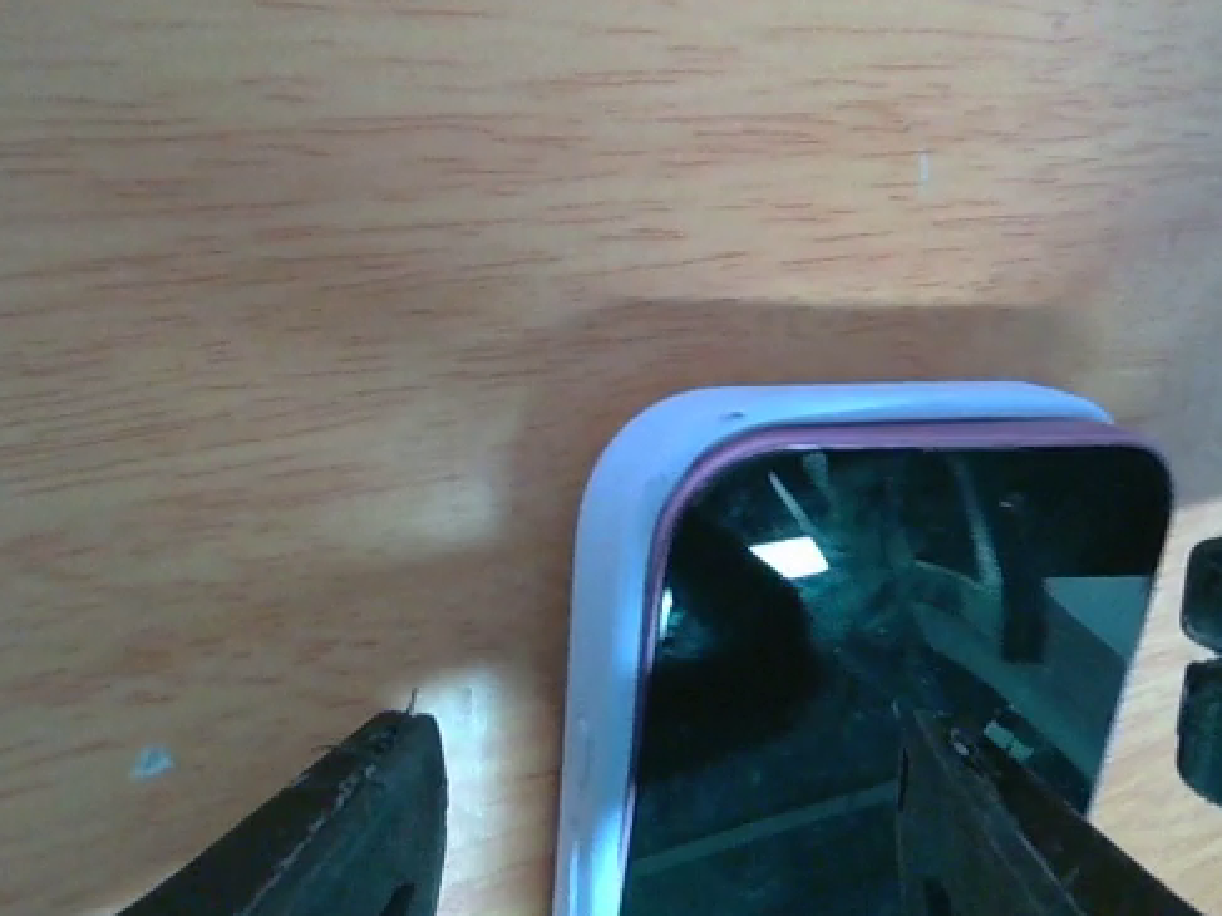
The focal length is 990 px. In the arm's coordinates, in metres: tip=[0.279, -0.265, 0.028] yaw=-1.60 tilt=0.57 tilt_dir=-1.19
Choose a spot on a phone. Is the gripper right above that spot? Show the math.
Phone: at (814, 558)
Where the gripper would land: (660, 756)
Error right in the image ~ 0.016 m
Error up in the image ~ 0.018 m
Image right, in the arm's axes = (cos(yaw), sin(yaw)) = (cos(-1.60), sin(-1.60)) = (-0.029, -1.000)
Image up, in the arm's axes = (-sin(yaw), cos(yaw)) = (1.000, -0.029)
Move = error right * image right + error up * image up = 0.016 * (-0.029, -1.000) + 0.018 * (1.000, -0.029) = (0.018, -0.017) m
Goal = tip + move = (0.279, -0.265) + (0.018, -0.017) = (0.297, -0.282) m
Distance to move = sqrt(0.018**2 + (-0.017)**2) = 0.025 m
Lined up (within 0.02 m)? 0.025 >= 0.02, so no
